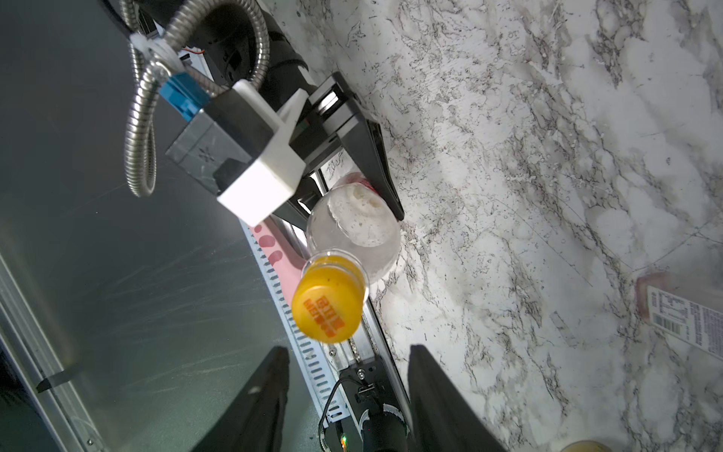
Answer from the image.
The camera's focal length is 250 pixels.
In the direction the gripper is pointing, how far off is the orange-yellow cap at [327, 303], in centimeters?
0.9 cm
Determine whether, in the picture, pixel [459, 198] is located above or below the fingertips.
above
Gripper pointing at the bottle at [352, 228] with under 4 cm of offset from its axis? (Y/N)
Y
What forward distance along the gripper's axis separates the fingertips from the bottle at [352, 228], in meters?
0.072 m
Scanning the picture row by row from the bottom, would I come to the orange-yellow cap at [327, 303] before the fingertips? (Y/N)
N
